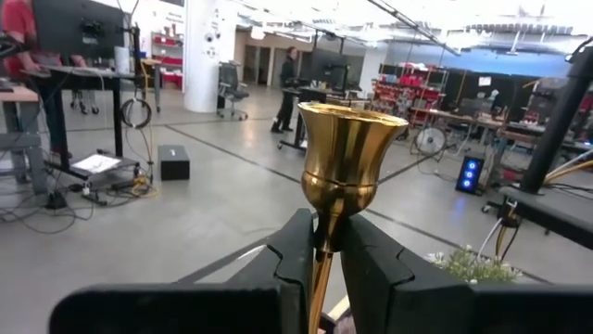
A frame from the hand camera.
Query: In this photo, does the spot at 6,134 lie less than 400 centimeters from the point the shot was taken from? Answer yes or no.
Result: yes
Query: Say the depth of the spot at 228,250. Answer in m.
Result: 2.052
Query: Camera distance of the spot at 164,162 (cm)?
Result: 302.6
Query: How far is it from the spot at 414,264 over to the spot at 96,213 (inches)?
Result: 107.1
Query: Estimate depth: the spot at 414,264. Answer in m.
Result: 0.066
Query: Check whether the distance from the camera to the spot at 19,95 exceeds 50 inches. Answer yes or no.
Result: yes
